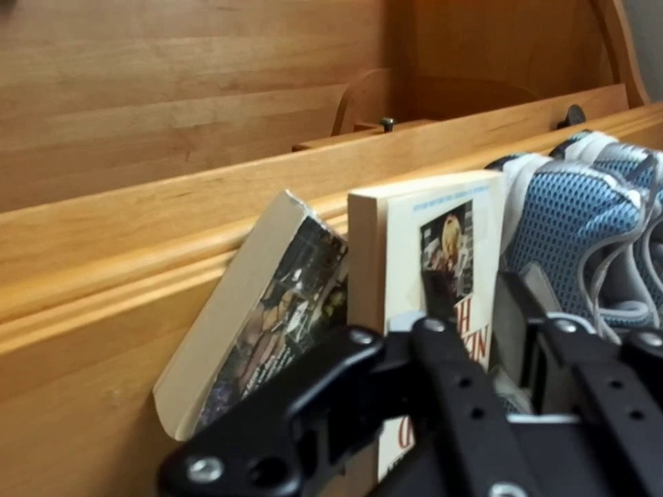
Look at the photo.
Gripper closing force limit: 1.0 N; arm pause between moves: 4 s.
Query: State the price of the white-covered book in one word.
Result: Unknown
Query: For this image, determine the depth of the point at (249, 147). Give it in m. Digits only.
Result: 0.705
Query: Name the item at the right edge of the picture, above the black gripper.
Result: It is a blue mesh sneaker with white and grey trim.
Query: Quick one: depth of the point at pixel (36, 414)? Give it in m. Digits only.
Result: 0.204
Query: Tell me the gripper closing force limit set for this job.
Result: The gripper closing force limit is 1.0 N.
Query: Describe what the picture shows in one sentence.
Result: A black robotic gripper is positioned in front of two paperback books and a pair of blue and white sneakers, beside wooden furniture.
